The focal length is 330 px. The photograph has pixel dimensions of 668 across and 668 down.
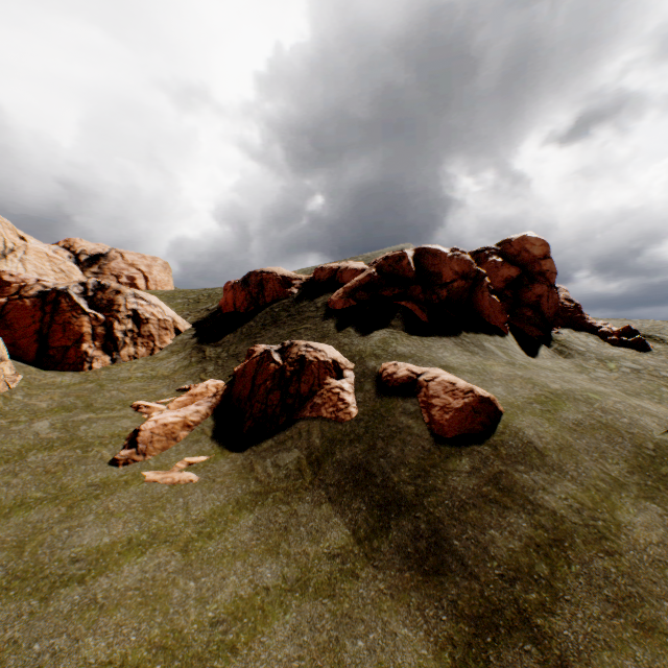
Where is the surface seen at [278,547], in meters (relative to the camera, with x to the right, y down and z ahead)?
(-1.56, 5.95, 9.31)

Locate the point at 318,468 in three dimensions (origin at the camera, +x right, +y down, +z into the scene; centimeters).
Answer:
(-52, 465, 1159)

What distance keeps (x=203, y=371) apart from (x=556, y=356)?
2304 centimetres

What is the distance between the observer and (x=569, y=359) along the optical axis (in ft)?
72.0

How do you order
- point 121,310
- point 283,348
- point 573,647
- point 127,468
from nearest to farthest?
point 573,647
point 127,468
point 283,348
point 121,310

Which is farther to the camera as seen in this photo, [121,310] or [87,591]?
[121,310]

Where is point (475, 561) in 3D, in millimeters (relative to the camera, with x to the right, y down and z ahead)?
(3427, 5501, 8094)

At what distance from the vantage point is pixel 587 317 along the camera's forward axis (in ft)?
92.6

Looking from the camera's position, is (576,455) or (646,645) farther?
(576,455)

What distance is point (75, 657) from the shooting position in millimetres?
6793

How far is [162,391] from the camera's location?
18.4 m

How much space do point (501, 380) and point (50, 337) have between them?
25234 millimetres

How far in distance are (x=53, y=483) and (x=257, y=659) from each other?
923cm

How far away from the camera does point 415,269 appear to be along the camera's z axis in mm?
22312

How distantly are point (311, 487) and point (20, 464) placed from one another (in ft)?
34.9

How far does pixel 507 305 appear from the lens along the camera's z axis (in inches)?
1064

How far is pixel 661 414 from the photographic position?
1405 cm

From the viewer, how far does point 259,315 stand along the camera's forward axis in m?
24.9

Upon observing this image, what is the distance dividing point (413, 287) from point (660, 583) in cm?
1579

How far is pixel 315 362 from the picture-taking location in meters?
15.3

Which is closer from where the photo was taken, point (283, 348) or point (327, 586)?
point (327, 586)

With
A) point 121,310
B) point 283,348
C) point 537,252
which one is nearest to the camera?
point 283,348

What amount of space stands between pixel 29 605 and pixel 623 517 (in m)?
14.9
